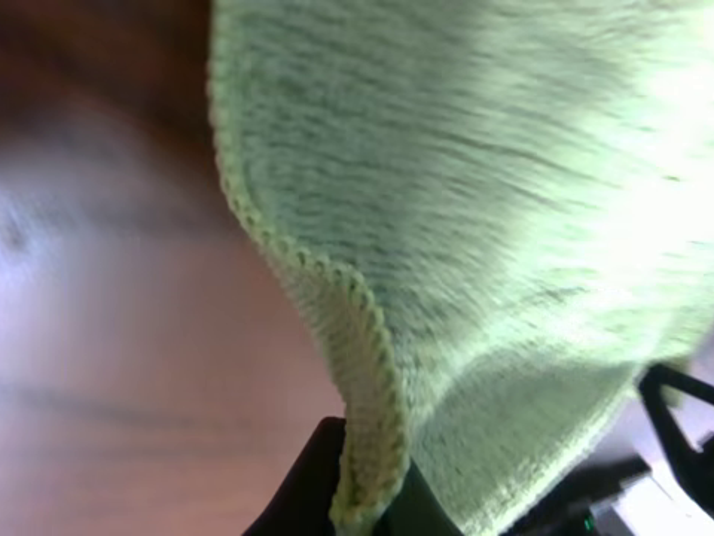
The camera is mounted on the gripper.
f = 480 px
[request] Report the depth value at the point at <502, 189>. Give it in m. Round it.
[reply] 0.10
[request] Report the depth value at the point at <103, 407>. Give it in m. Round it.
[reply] 0.11
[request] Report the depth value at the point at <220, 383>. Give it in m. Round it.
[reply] 0.13
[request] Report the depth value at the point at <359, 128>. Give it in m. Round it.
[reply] 0.08
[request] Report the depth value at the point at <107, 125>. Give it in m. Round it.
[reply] 0.07
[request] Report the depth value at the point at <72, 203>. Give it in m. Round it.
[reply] 0.08
